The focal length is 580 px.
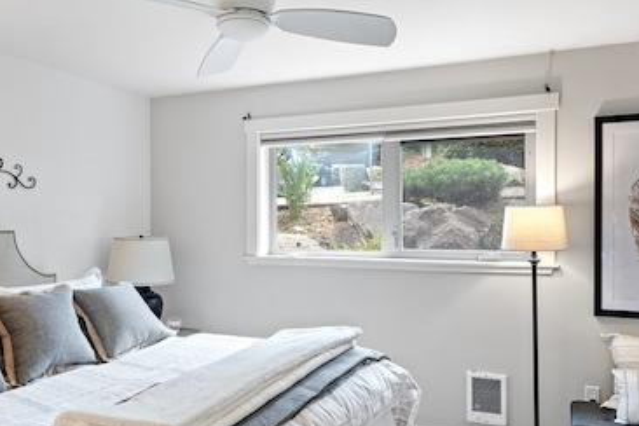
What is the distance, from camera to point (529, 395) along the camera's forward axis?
3428 millimetres

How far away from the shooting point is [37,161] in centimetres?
349

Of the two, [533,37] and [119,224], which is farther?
[119,224]

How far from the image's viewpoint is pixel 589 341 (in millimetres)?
3302

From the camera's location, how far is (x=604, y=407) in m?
3.07

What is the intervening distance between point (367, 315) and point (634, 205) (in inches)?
65.5

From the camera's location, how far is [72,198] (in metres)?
3.74

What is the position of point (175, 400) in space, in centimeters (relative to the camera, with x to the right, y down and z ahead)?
(-45, 58, 177)

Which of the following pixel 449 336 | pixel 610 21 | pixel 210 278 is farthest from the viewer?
pixel 210 278

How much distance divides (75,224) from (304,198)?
1565mm

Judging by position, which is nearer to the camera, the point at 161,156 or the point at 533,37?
the point at 533,37

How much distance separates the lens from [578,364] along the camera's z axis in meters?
3.32

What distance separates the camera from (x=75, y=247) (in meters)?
3.77

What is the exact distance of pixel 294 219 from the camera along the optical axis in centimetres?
419

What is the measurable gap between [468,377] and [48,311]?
2403mm

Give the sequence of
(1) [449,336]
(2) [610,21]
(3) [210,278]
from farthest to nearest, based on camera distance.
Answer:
1. (3) [210,278]
2. (1) [449,336]
3. (2) [610,21]

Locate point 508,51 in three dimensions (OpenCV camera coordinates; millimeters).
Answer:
(1068, -914, 3352)

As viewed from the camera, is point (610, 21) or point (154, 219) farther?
point (154, 219)

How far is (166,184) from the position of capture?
4.42m

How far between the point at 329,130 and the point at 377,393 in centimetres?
201

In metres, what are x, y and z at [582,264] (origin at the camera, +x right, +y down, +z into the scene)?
(1.46, 0.29, 3.31)

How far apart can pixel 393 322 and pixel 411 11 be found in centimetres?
194

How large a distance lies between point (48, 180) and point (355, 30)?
2.38 metres
